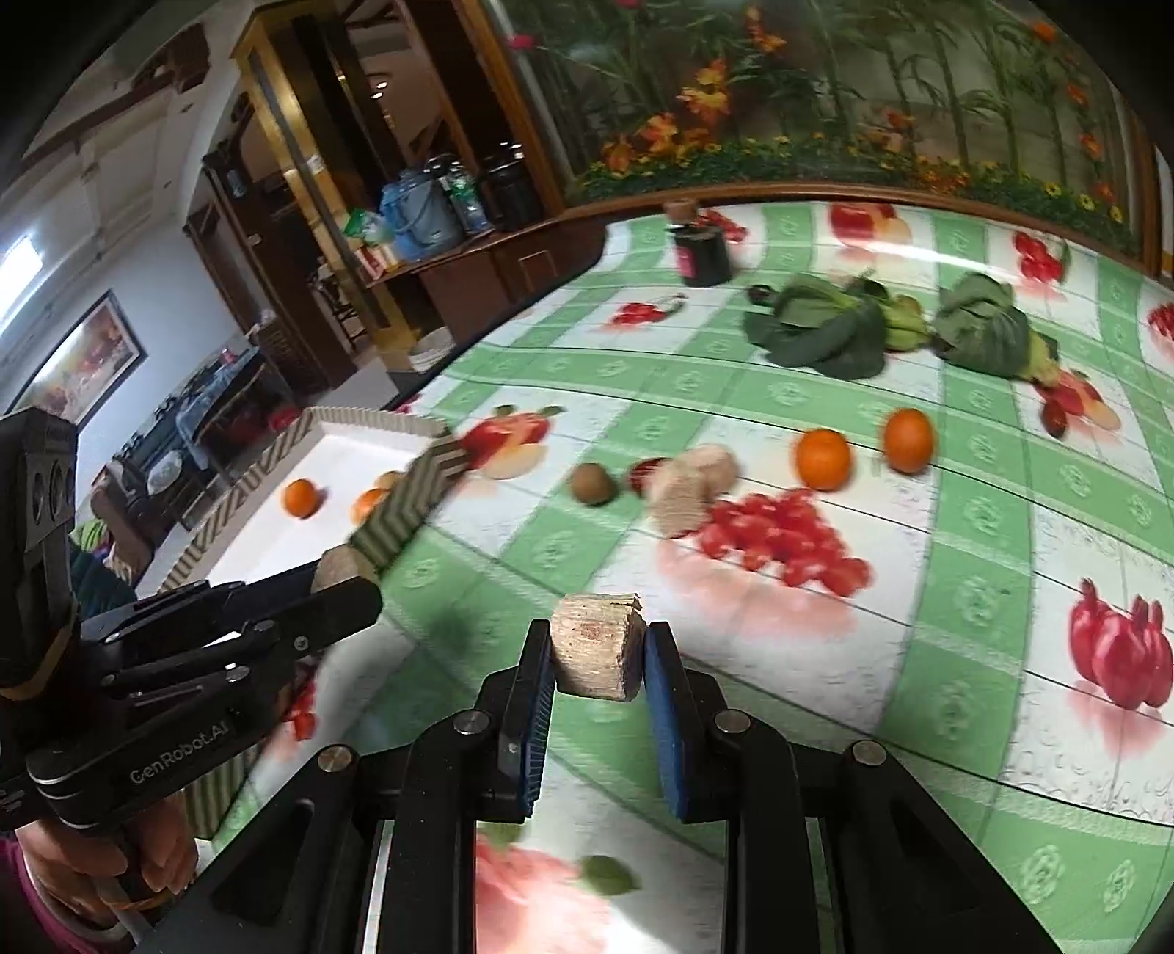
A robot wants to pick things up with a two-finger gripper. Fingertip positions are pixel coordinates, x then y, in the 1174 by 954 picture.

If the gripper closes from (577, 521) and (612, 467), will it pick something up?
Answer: Yes

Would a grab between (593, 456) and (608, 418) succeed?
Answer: No

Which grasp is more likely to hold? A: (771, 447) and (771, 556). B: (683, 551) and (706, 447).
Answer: B

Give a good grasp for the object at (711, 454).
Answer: [[629, 540], [746, 451]]

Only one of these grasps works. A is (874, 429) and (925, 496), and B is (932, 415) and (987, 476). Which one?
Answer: A

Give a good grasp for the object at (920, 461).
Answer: [[859, 445], [949, 473]]

